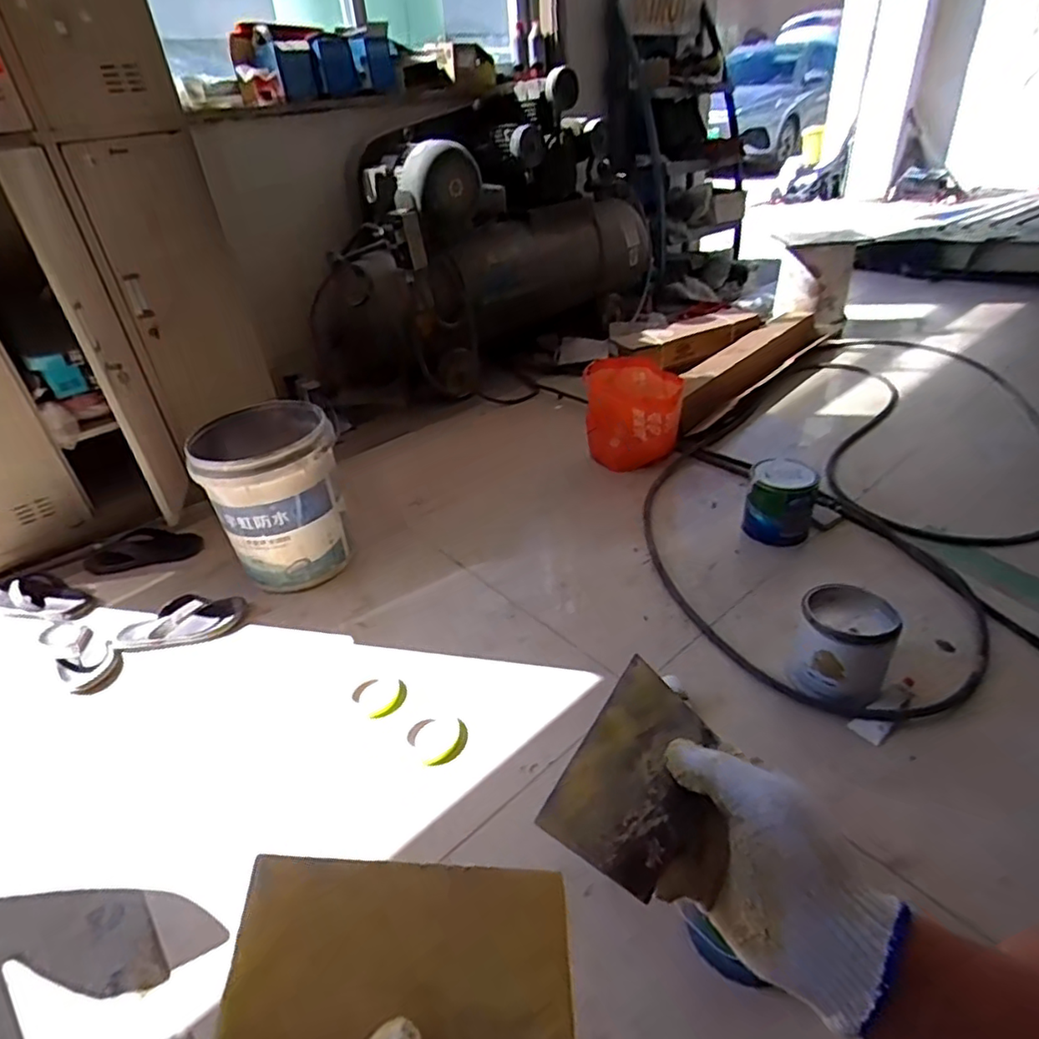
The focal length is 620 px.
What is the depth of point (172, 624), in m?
1.364
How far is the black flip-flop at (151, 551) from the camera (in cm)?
164.5
